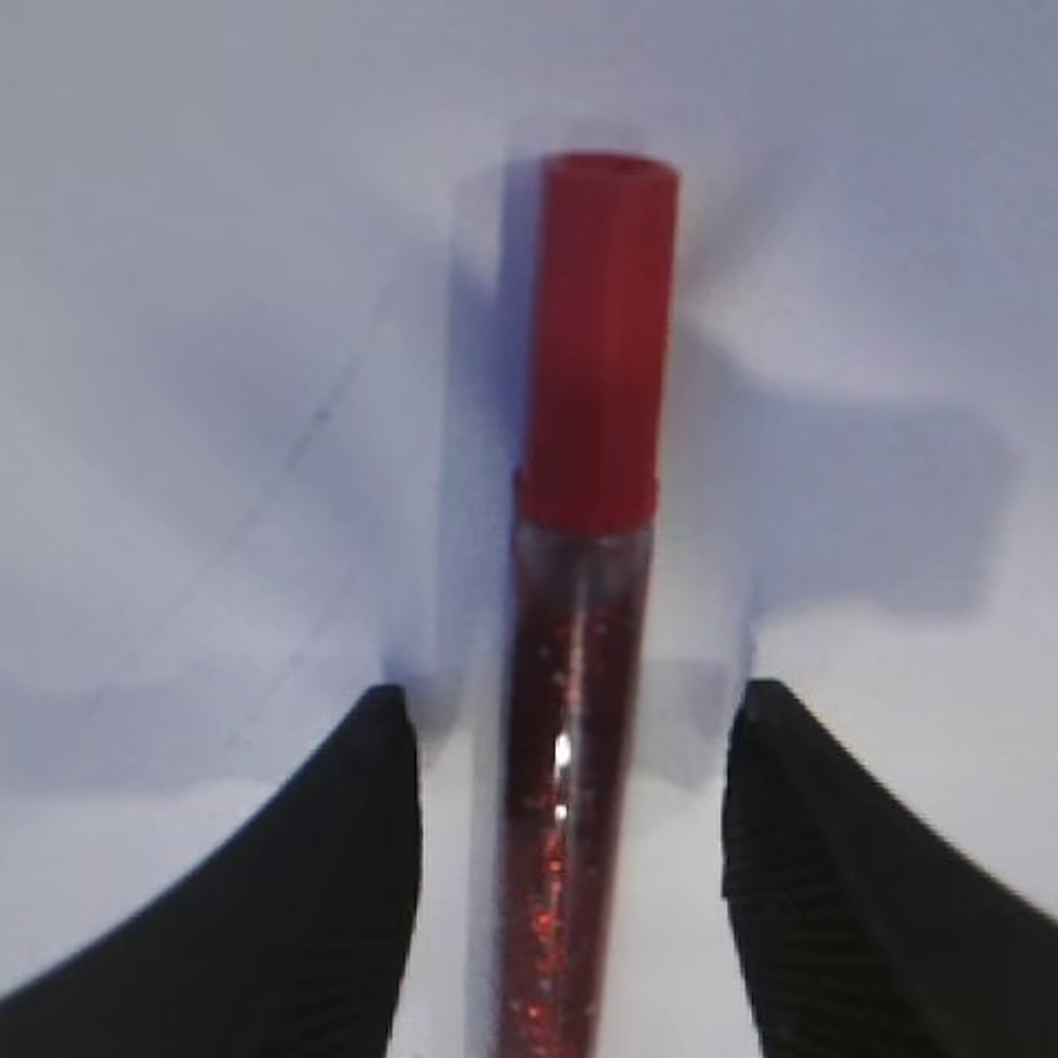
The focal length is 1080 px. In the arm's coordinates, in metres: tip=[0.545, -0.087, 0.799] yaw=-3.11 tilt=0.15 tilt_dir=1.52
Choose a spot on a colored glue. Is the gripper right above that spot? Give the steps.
Colored glue: at (585, 554)
Where the gripper would land: (567, 713)
Gap right in the picture: about 0.002 m
Gap up in the picture: about 0.026 m
Picture right, in the arm's axes = (cos(yaw), sin(yaw)) = (cos(-3.11), sin(-3.11)) = (-1.000, -0.032)
Picture up, in the arm's axes = (-sin(yaw), cos(yaw)) = (0.032, -1.000)
Move = gap right * picture right + gap up * picture up = 0.002 * (-1.000, -0.032) + 0.026 * (0.032, -1.000) = (-0.001, -0.026) m
Target = tip + move = (0.545, -0.087) + (-0.001, -0.026) = (0.544, -0.113) m
Distance to move = sqrt((-0.001)^2 + (-0.026)^2) = 0.026 m
Lined up (within 0.02 m)? 0.026 >= 0.02, so no
